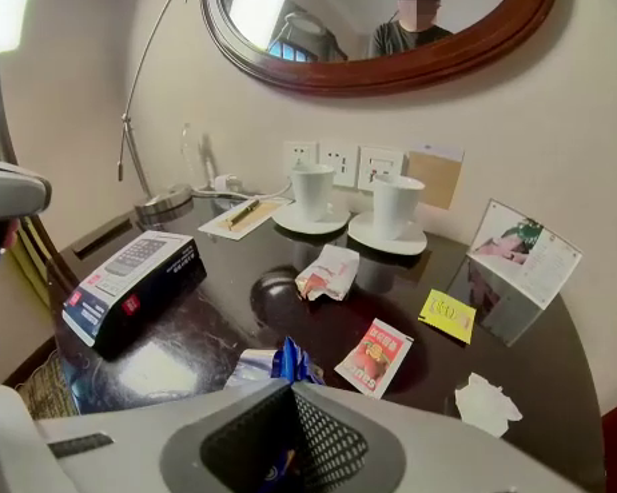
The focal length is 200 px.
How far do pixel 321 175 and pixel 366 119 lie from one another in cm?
17.3

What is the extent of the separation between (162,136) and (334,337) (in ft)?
3.20

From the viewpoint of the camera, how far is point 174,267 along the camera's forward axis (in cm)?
24.5

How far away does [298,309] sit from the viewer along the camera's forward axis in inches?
8.64

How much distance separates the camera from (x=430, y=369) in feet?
0.51

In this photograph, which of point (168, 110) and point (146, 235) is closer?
point (146, 235)

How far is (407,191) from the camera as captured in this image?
0.934 ft

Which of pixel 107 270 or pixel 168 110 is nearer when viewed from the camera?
pixel 107 270

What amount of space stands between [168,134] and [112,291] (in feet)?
2.51

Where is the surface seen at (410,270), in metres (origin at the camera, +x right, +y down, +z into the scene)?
(0.153, 0.033, 0.285)

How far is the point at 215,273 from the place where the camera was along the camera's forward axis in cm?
27.1

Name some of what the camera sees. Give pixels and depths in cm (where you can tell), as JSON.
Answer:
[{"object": "yellow note", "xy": [448, 313], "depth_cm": 21.4}, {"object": "red snack packet", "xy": [377, 356], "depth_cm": 16.8}, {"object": "crumpled white-and-red wrapper", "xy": [327, 274], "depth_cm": 24.5}, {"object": "blue wrapper", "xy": [287, 362]}, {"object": "crumpled white tissue", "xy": [485, 402]}]

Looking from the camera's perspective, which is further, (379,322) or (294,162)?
(294,162)

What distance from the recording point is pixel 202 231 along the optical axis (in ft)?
1.24

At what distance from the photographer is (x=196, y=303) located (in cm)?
22.0

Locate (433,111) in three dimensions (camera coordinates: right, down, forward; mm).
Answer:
(227, -250, 312)

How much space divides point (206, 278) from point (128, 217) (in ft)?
1.40

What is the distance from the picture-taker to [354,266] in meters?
0.27
